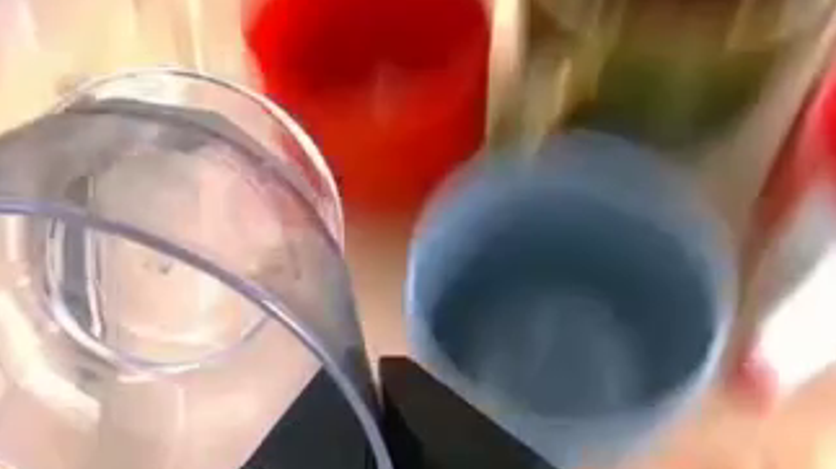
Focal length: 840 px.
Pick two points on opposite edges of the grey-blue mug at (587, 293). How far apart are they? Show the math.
Physical span ≈ 9.2 cm
Edges: (449, 190), (708, 384)
Apparent span = √((708 - 449)² + (384 - 190)²) = 324 px
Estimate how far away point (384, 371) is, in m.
0.101
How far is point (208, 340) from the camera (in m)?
0.148
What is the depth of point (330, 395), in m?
0.091
